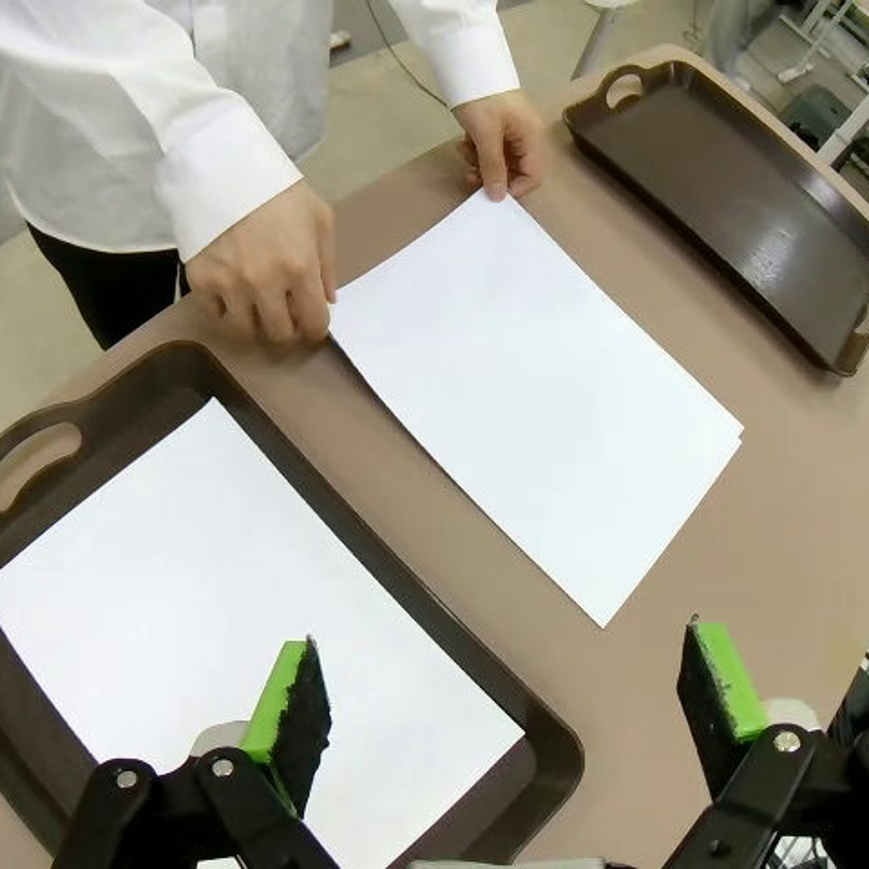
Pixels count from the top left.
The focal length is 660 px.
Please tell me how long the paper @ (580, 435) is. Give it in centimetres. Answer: That's around 31 centimetres.
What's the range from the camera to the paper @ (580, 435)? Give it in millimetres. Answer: Its depth is about 487 millimetres.
